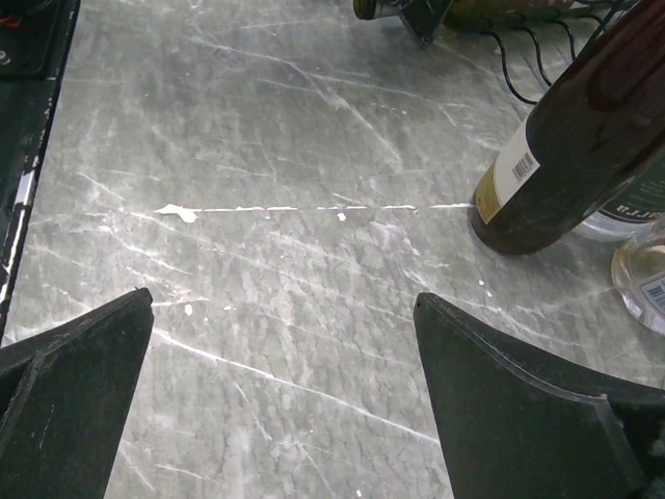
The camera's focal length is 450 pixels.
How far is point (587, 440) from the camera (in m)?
0.060
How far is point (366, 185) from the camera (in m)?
0.387
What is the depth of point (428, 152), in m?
0.403
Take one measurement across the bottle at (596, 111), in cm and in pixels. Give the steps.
Physical span ≈ 6.9 cm
Opposite edges: (561, 76), (650, 165)
Span in the image = √((650 - 561)² + (165 - 76)²) = 126 px
